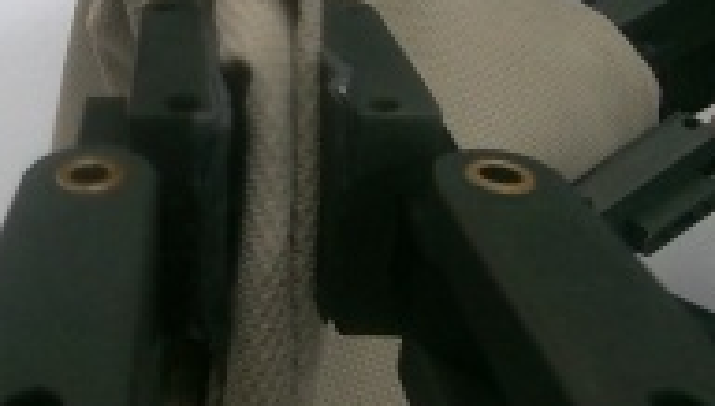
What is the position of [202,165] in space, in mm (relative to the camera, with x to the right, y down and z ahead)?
(-16, -4, 83)

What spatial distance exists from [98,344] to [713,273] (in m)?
0.335

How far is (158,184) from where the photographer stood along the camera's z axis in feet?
0.249

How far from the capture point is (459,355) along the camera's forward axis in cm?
7.9

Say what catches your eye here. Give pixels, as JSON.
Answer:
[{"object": "cloth", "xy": [489, 42]}]

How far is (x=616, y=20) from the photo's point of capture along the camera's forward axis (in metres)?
0.196

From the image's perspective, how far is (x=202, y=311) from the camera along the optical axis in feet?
0.288

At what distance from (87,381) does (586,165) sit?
0.125m

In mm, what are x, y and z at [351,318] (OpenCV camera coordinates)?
(-1, 13, 95)

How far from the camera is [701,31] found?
0.668 ft

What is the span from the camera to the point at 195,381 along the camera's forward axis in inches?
3.62

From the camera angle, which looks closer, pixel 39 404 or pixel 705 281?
pixel 39 404

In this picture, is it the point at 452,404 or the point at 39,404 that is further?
the point at 452,404

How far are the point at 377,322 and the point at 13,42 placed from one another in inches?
10.18

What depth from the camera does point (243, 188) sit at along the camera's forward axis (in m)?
0.095

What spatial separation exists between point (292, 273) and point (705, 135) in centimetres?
10.0

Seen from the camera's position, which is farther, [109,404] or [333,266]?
[333,266]

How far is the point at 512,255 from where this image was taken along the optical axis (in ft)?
0.235
